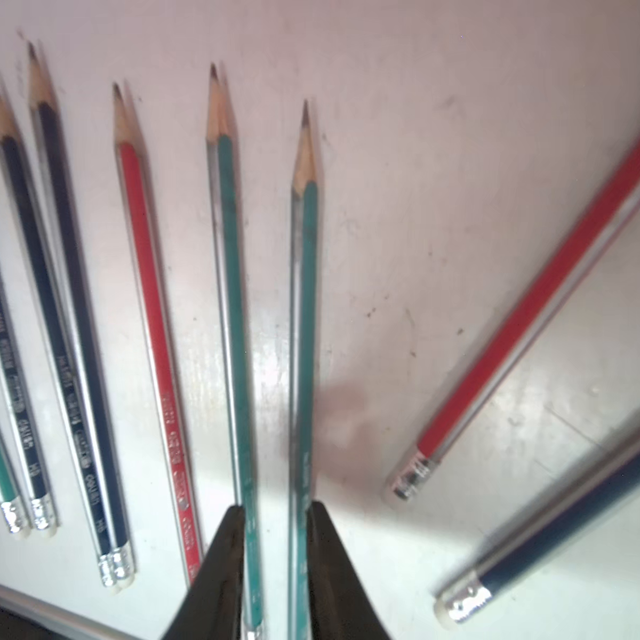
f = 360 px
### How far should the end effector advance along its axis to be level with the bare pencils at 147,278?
About 4.3 cm, forward only.

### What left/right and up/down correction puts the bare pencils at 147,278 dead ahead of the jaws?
The offset is 4.2 cm left and 4.8 cm up.

